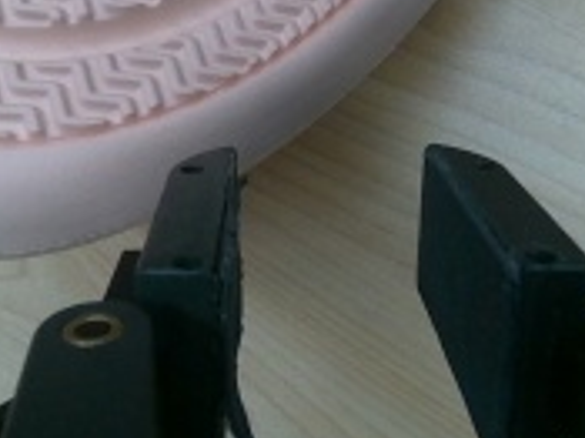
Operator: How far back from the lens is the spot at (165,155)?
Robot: About 12 centimetres
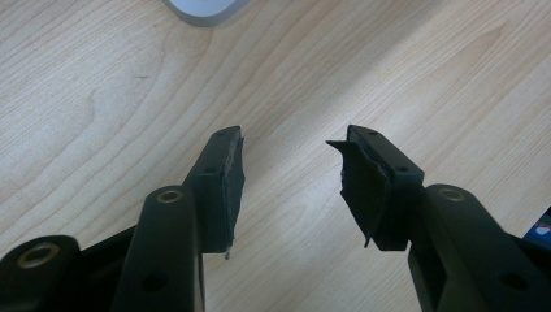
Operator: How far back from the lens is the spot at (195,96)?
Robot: About 17 centimetres
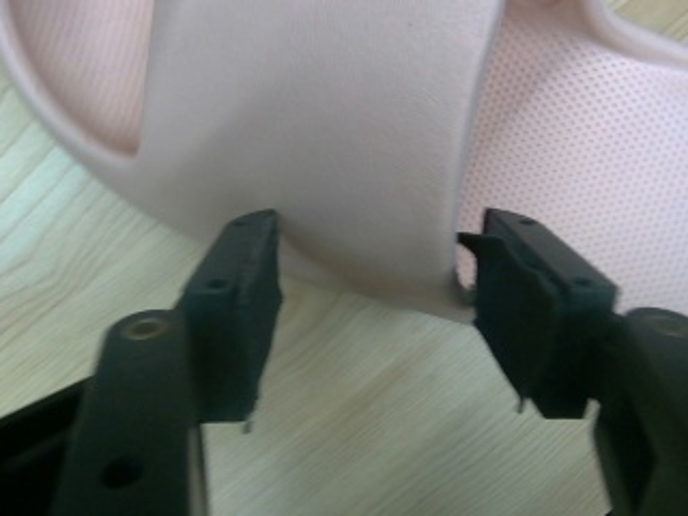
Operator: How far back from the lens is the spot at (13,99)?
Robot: About 15 centimetres
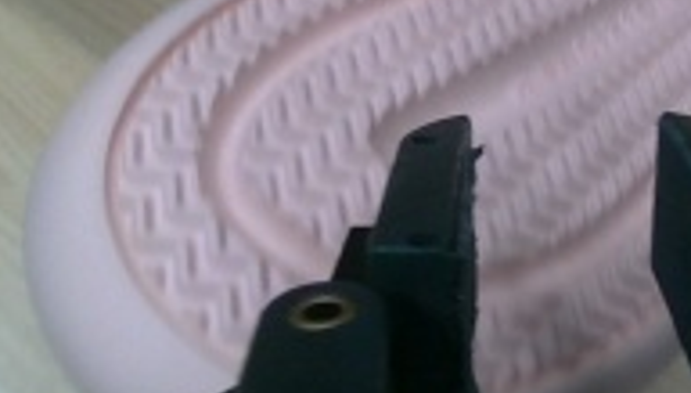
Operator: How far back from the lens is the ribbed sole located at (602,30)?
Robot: About 16 centimetres
